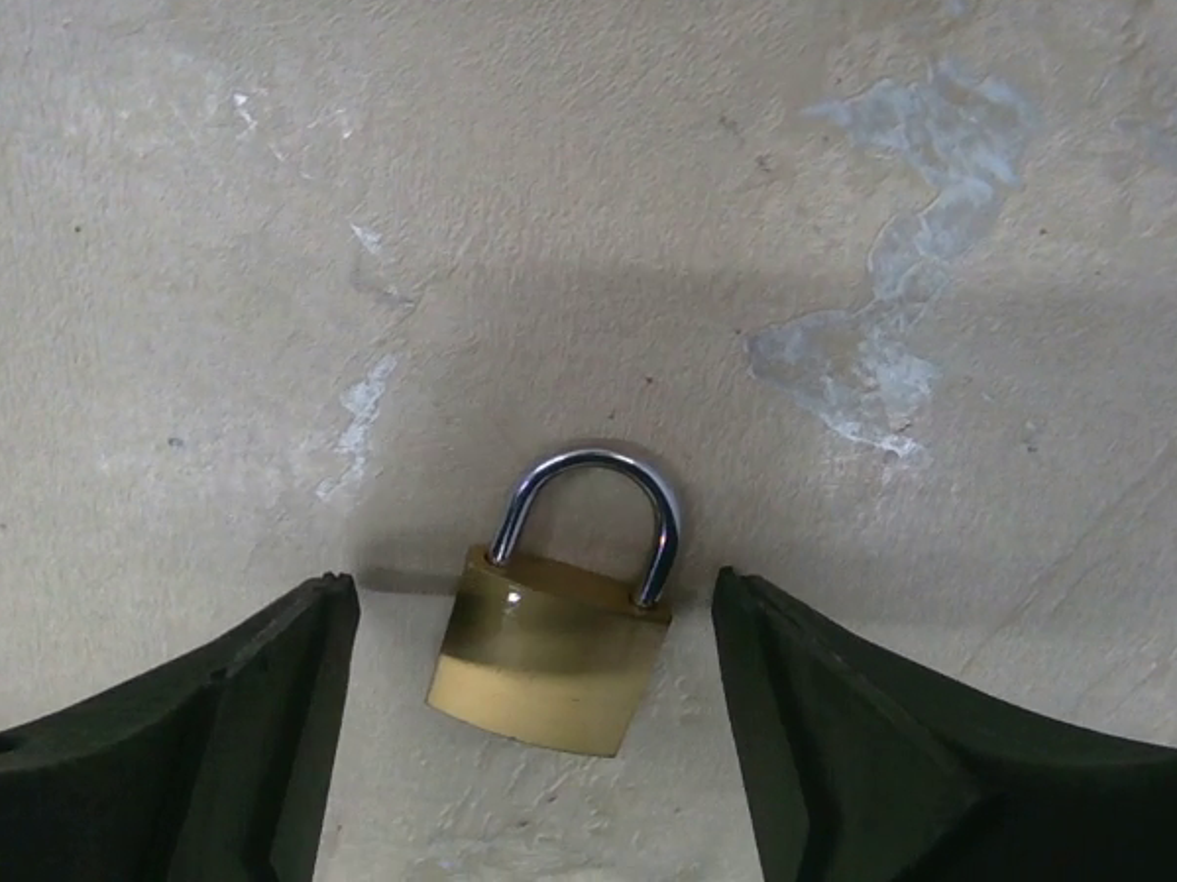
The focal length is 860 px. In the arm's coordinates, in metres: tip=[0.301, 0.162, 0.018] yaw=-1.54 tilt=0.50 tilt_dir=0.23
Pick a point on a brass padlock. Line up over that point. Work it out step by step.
Brass padlock: at (559, 627)
Going straight down, the gripper lands at: (536, 572)
Error right in the picture ≈ 0.005 m
Error up in the picture ≈ -0.007 m
Picture right, in the arm's axes = (cos(yaw), sin(yaw)) = (cos(-1.54), sin(-1.54)) = (0.031, -1.000)
Picture up, in the arm's axes = (-sin(yaw), cos(yaw)) = (1.000, 0.031)
Move = error right × picture right + error up × picture up = 0.005 × (0.031, -1.000) + (-0.007) × (1.000, 0.031) = (-0.007, -0.005) m
Target = tip + move = (0.301, 0.162) + (-0.007, -0.005) = (0.294, 0.157) m
Length of the move = √((-0.007)² + (-0.005)²) = 0.009 m
Lined up already (within 0.02 m)? 0.009 < 0.02, so yes
